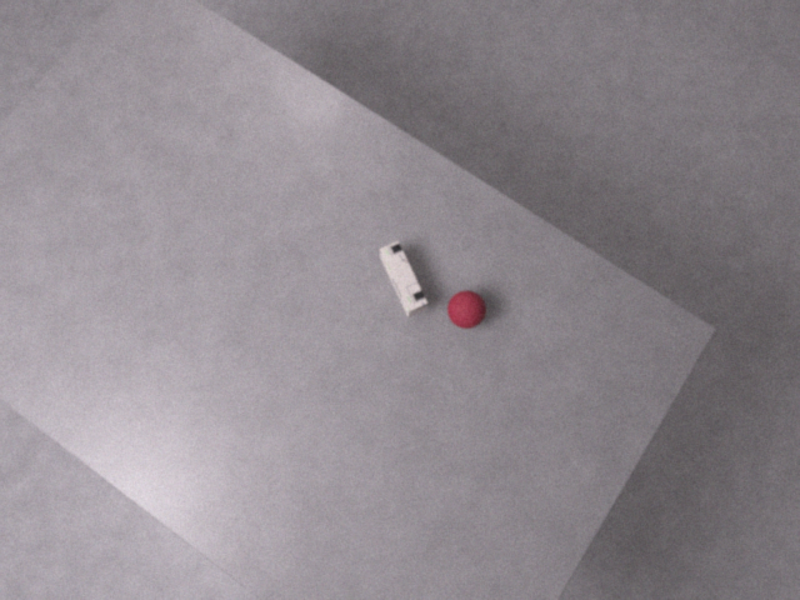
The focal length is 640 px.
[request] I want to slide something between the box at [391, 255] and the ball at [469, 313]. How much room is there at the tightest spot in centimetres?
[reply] 3.5 cm
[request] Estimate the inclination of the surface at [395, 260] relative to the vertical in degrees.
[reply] 89 degrees
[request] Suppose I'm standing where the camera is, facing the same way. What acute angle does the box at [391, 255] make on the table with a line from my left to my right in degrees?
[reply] 66 degrees
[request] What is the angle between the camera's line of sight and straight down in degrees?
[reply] 14 degrees
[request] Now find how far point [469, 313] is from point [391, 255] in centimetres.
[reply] 16.7 cm
